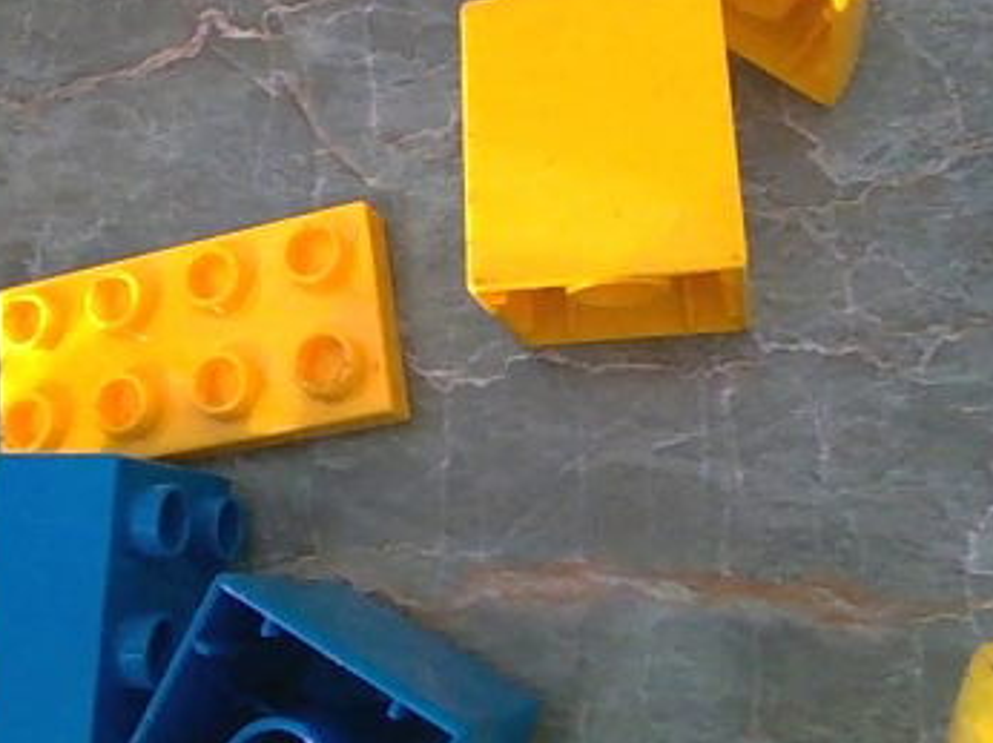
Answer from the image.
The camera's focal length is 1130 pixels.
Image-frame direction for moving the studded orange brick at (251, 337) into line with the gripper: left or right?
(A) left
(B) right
B
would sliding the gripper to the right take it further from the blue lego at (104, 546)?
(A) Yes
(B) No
A
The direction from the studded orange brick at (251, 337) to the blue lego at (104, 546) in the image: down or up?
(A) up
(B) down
B
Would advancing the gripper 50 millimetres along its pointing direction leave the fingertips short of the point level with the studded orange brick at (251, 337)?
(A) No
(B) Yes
B
